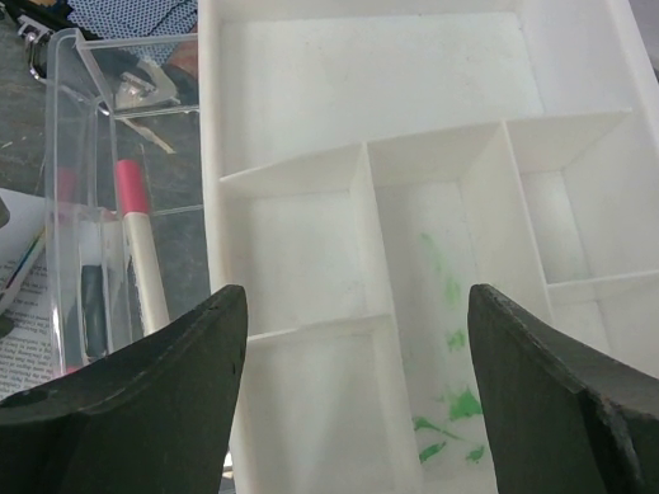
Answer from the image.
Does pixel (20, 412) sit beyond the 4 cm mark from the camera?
Yes

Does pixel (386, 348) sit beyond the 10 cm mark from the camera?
Yes

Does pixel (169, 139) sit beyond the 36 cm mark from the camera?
Yes

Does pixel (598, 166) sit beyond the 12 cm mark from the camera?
Yes

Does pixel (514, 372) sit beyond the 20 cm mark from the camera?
No

